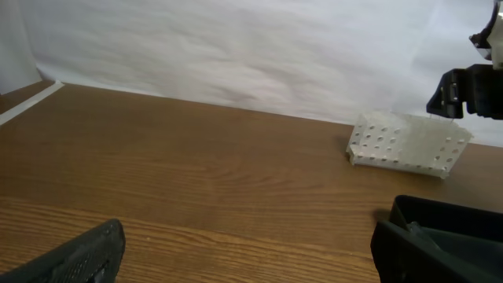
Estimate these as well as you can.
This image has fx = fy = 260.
camera range to the white perforated rack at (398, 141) (centimetres)	45.0
the white perforated rack offset left or right of the jaws (centimetres)	right by 24.9
